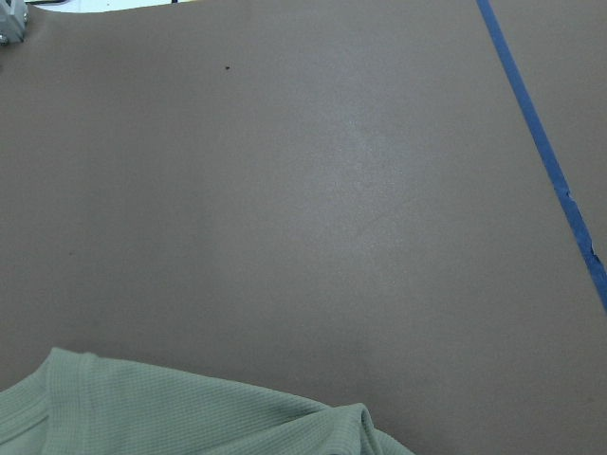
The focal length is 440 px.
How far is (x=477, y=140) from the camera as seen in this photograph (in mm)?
311

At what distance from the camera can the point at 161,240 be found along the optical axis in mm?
284

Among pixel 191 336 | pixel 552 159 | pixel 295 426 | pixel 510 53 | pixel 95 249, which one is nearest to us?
pixel 295 426

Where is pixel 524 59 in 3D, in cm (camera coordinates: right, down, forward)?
(17.1, -13.0, 34.0)

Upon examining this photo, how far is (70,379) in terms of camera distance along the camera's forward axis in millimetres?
247

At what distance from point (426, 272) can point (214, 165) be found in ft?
0.522

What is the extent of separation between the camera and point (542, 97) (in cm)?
32.6

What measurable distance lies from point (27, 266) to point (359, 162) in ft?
0.745

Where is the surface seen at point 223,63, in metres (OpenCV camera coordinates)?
(-0.064, -0.128, 0.343)

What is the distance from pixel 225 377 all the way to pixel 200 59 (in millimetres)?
241

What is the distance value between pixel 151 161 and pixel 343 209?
139mm

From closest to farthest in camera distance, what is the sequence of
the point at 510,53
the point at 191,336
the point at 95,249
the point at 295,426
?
the point at 295,426
the point at 191,336
the point at 95,249
the point at 510,53

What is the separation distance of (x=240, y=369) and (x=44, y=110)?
0.799 feet

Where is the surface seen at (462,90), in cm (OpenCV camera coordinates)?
(11.8, -10.2, 32.9)

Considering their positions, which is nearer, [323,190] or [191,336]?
[191,336]

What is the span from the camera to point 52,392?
9.66 inches

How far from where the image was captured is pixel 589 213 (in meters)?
0.287

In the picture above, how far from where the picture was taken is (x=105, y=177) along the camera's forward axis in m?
0.303

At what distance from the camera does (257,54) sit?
34.6 cm

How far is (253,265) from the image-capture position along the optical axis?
276 millimetres

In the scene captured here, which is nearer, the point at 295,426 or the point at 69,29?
the point at 295,426

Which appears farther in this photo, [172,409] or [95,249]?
[95,249]

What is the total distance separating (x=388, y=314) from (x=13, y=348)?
8.75 inches
